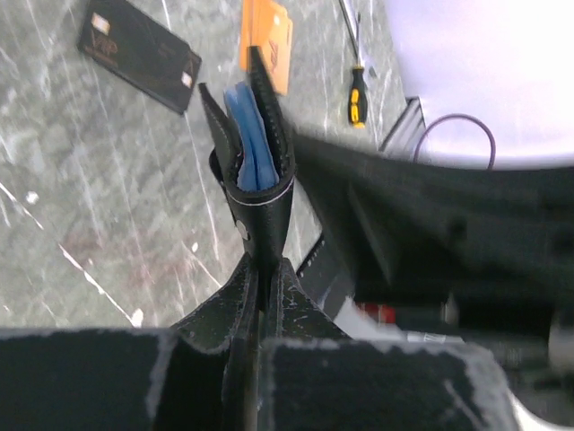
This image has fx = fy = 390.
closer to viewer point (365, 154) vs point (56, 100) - point (365, 154)
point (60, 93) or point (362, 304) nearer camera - point (362, 304)
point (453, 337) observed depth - 15.8 cm
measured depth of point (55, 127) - 26.4 cm
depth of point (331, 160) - 15.7 cm
